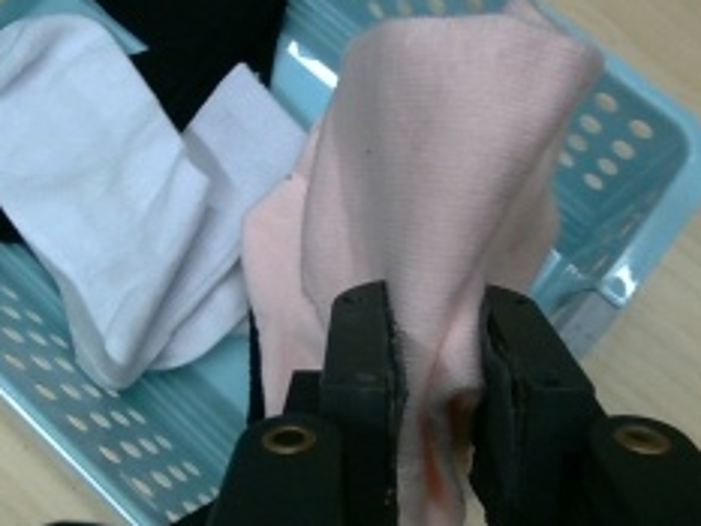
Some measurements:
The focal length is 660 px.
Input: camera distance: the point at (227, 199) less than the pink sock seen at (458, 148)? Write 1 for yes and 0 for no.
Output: 0
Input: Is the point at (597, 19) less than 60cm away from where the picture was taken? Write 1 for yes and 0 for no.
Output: 1
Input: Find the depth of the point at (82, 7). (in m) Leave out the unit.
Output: 0.319
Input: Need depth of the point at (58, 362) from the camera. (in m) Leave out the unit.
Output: 0.244
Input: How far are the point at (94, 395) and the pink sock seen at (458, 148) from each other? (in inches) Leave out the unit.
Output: 7.8
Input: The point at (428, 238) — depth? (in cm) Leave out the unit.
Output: 9.2
